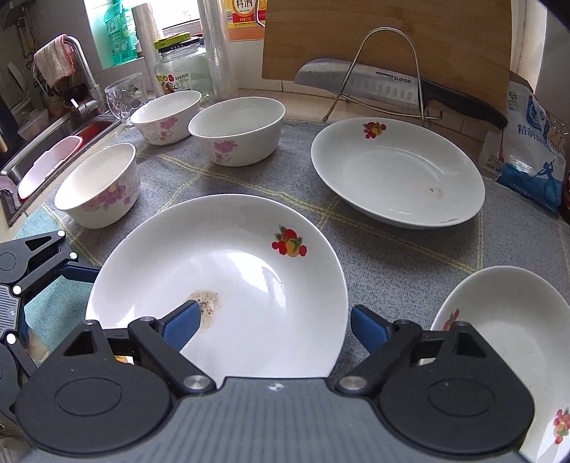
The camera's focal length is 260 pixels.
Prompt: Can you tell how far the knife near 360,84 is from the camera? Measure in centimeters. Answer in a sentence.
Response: The knife near 360,84 is at a depth of 29.3 cm.

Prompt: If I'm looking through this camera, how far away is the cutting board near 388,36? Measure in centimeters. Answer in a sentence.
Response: Along the camera's viewing axis, the cutting board near 388,36 is 23.8 cm out.

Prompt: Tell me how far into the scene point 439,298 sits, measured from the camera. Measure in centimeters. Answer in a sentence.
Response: The z-distance from the camera to point 439,298 is 17.0 cm.

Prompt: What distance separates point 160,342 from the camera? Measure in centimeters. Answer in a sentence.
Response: The depth at point 160,342 is 7.6 cm.

